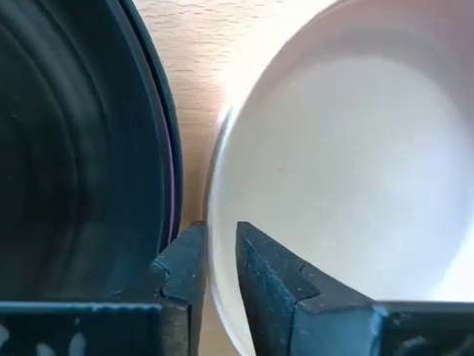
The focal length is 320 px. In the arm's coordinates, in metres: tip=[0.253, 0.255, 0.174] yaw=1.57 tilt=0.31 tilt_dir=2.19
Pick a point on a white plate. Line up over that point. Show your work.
White plate: at (361, 167)
Spot straight below the gripper: (199, 211)
Error right in the picture ≈ 0.079 m
Error up in the picture ≈ 0.017 m
Picture right, in the arm's axes = (cos(yaw), sin(yaw)) = (cos(1.57), sin(1.57)) = (0.001, 1.000)
Picture up, in the arm's axes = (-sin(yaw), cos(yaw)) = (-1.000, 0.001)
Move = error right · picture right + error up · picture up = 0.079 · (0.001, 1.000) + 0.017 · (-1.000, 0.001) = (-0.017, 0.079) m
New position = tip + move = (0.253, 0.255) + (-0.017, 0.079) = (0.236, 0.334) m
Distance to move = √((-0.017)² + 0.079²) = 0.081 m
Lined up already (within 0.02 m)? 0.081 ≥ 0.02, so no
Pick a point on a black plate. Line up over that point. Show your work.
Black plate: at (26, 183)
Spot straight below the gripper: (199, 211)
Error right in the picture ≈ -0.068 m
Error up in the picture ≈ 0.018 m
Picture right, in the arm's axes = (cos(yaw), sin(yaw)) = (cos(1.57), sin(1.57)) = (0.001, 1.000)
Picture up, in the arm's axes = (-sin(yaw), cos(yaw)) = (-1.000, 0.001)
Move = error right · picture right + error up · picture up = -0.068 · (0.001, 1.000) + 0.018 · (-1.000, 0.001) = (-0.018, -0.068) m
New position = tip + move = (0.253, 0.255) + (-0.018, -0.068) = (0.235, 0.187) m
Distance to move = √((-0.018)² + (-0.068)²) = 0.070 m
Lined up already (within 0.02 m)? 0.070 ≥ 0.02, so no
